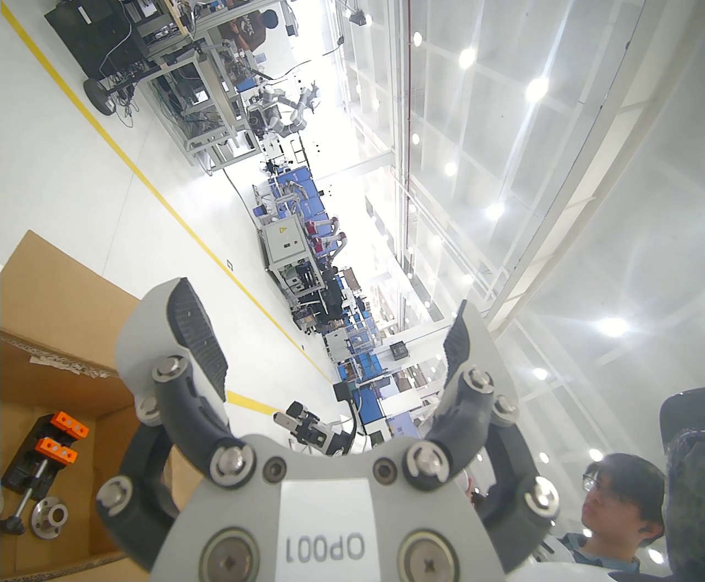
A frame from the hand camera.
Ranking the spot at column 454, row 183 and the spot at column 395, row 136 by distance from the camera, which comes out farther?
Answer:
The spot at column 395, row 136
How distant is the spot at column 504, row 527 from the spot at column 87, row 117 in metres?
Answer:
2.40 m
Please tell me the depth of the spot at column 504, row 527 as seen from the camera. In metres, please.
Answer:
0.06 m
How far apart are the spot at column 395, row 136 and the spot at column 454, row 183 in real space, point to point in metres?
Answer:
2.13 m
What's the distance to the spot at column 55, row 190 from the camera position in metres?
Answer:
1.10 m
Depth-wise, which is further back, the spot at column 87, row 117 or the spot at column 484, row 144?
Answer:
The spot at column 484, row 144
Distance of the spot at column 502, row 58 from the lens in metres?
Answer:
3.71 m
